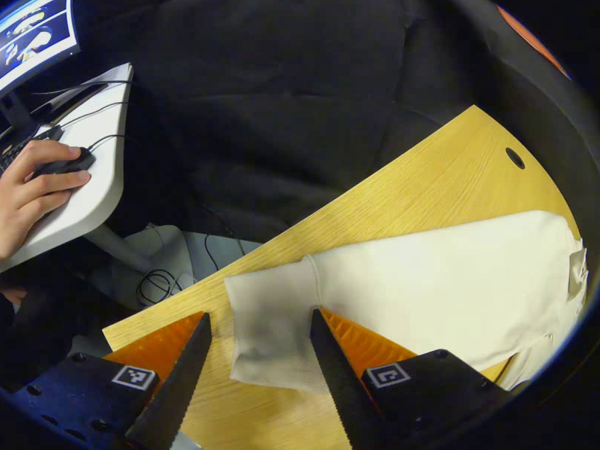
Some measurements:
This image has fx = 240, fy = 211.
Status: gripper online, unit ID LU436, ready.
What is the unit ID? The unit ID is LU436.
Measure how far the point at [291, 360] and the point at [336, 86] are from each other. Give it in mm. Approximately 691 mm.
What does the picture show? A gripper with black and orange fingers is over a cream-colored piece of fabric on a wooden table, while a person's hand rests on a mouse at a white desk to the left.
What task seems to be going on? The gripper seems to be handling or folding a cream-colored garment on the table.
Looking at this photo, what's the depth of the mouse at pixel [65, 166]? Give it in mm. Approximately 170 mm.
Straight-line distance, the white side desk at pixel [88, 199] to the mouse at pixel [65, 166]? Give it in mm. Approximately 64 mm.
